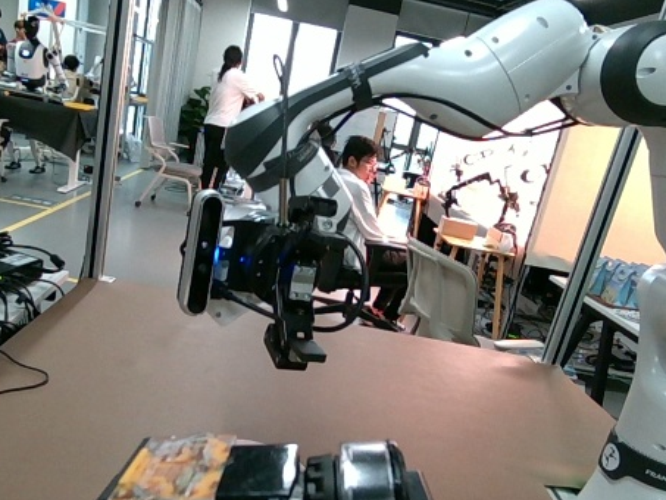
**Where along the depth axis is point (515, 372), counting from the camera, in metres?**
The estimated depth of point (515, 372) from the camera is 1.41 m.

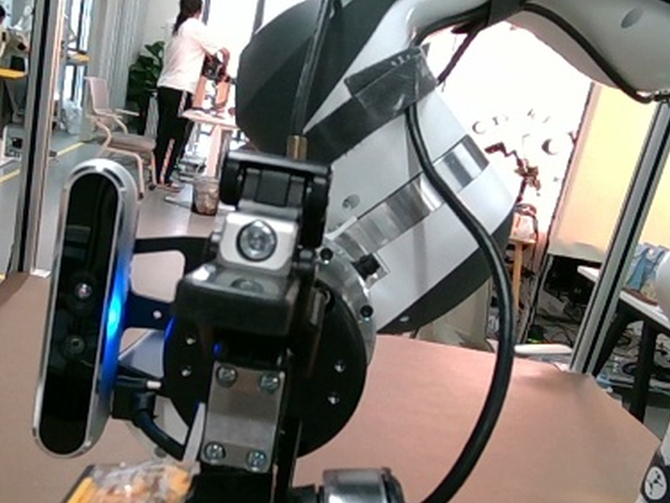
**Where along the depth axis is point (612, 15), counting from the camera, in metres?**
The estimated depth of point (612, 15) from the camera is 0.41 m.

